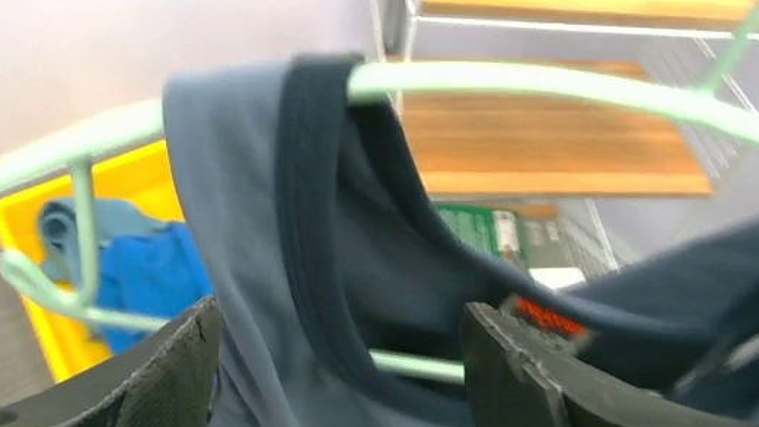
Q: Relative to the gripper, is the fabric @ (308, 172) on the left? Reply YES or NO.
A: YES
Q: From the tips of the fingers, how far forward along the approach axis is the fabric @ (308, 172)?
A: 0.030 m in the pointing direction.
